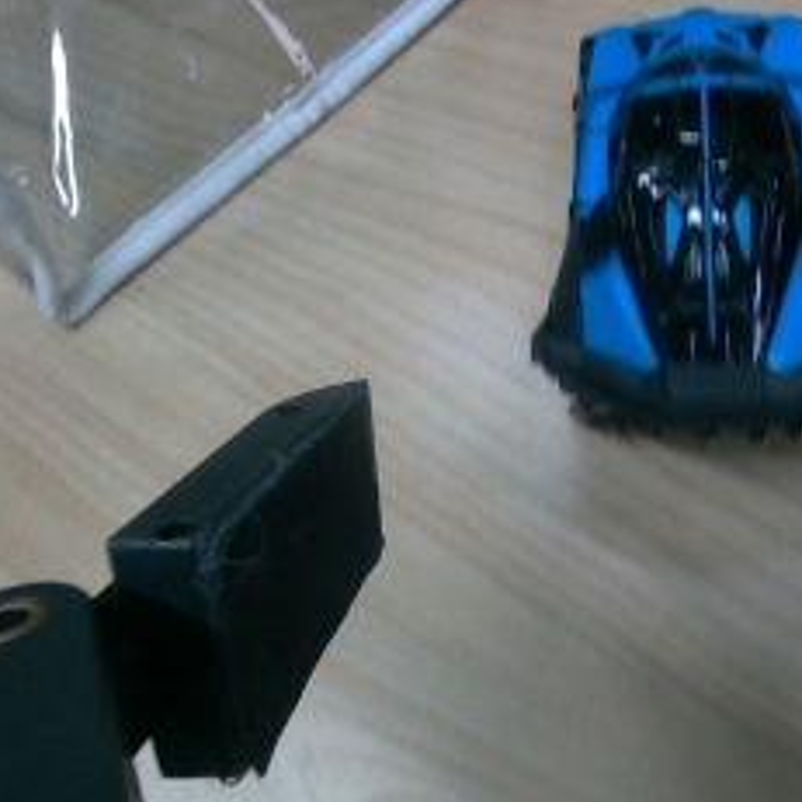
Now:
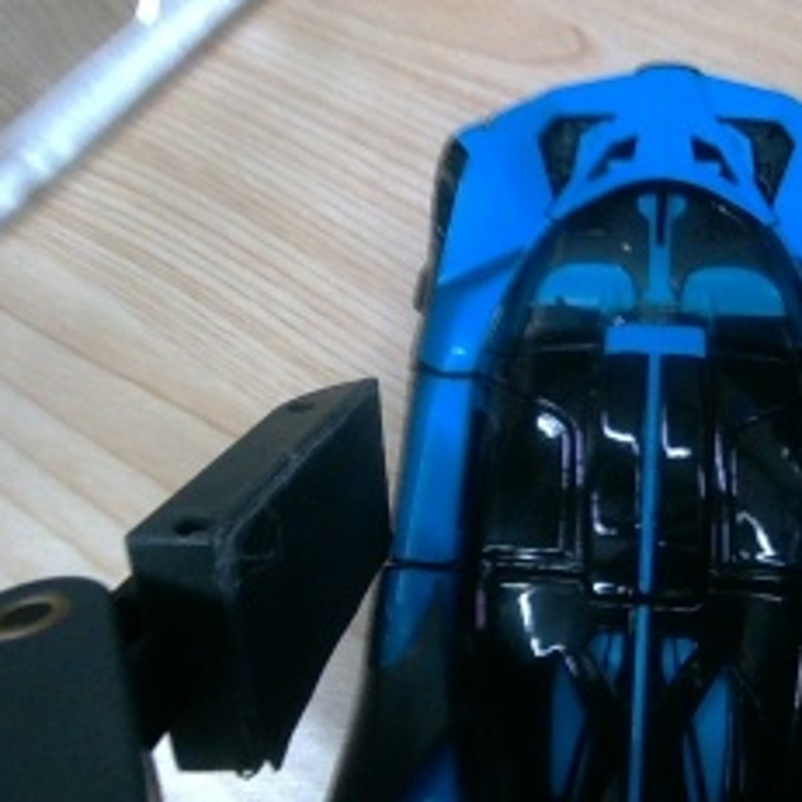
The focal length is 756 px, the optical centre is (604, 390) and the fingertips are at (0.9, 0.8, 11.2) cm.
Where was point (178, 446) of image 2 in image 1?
[428, 217]
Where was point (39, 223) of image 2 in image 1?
[329, 127]
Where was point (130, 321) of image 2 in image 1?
[391, 166]
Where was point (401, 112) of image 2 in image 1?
[539, 60]
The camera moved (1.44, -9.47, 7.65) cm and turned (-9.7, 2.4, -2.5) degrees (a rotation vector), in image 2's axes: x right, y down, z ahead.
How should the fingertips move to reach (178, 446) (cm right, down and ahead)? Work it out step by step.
In image 1: (428, 217)
Lens distortion: small
Corrected for the turn = (428, 217) rotated by (9.7, -2.4, 2.5) degrees = (394, 64)
Disparity in y = 64 - 446 = -382 px
Pixels from centre = 64 - 390 = -326 px
Depth = (focal length · move down - pixels from centre · move ahead) / disparity = (756 · (-9.47) - (-326) · 7.65) / (-382) = (-7159.32 - (-2493.9)) / (-382) = -4665.42 / (-382) = 12.2 cm
Right of the camera = (x - centre x) · depth / focal length = (178 - 604) · 12.2 / 756 = -6.9 cm
Down from the camera = (y - centre y) · depth / focal length = (446 - 390) · 12.2 / 756 = 0.9 cm
From the fingertips = (right, down, depth) - fingertips = (-6.9, 0.9, 12.2) - (0.9, 0.8, 11.2) = (-7.8, 0.1, 1.0) cm
Between the fingers? no
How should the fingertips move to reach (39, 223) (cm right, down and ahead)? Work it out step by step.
In image 1: (329, 127)
Lens distortion: small
Corrected for the turn = (329, 127) rotated by (9.7, -2.4, 2.5) degrees = (284, -47)
Disparity in y = -47 - 223 = -270 px
Pixels from centre = -47 - 390 = -437 px
Depth = (focal length · move down - pixels from centre · move ahead) / disparity = (756 · (-9.47) - (-437) · 7.65) / (-270) = (-7159.32 - (-3343.05)) / (-270) = -3816.27 / (-270) = 14.1 cm
Right of the camera ≈ -10.7 cm
Down from the camera ≈ -3.2 cm
From the fingertips = (right, down, depth) - fingertips = (-10.7, -3.2, 14.1) - (0.9, 0.8, 11.2) = (-11.6, -4.0, 2.9) cm
Between the fingers? no
